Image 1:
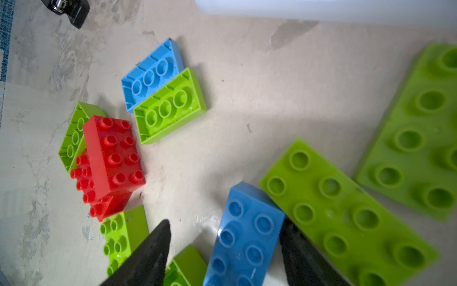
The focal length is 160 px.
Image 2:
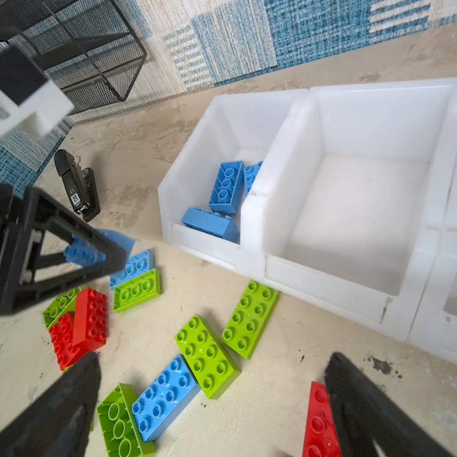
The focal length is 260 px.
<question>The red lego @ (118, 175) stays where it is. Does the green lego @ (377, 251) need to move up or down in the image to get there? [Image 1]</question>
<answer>up</answer>
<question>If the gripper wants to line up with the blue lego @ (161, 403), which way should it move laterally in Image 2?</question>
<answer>left</answer>
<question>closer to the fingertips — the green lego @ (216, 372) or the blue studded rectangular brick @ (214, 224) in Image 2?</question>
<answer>green lego</answer>
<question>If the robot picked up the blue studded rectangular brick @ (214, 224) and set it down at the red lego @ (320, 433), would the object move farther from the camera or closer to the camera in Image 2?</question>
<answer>closer</answer>
